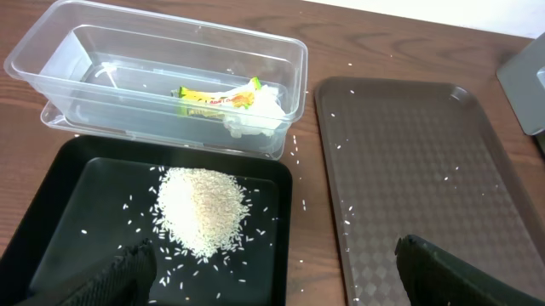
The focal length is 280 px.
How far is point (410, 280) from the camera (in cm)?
8.9
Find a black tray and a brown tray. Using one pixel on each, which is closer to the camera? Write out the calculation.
Black tray: at (99, 173), depth ≈ 34.3 cm
Brown tray: at (424, 183), depth ≈ 40.2 cm
Compare the depths: 34.3 < 40.2
Closer to the camera: black tray
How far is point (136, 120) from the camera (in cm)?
34.3
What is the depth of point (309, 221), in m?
0.354
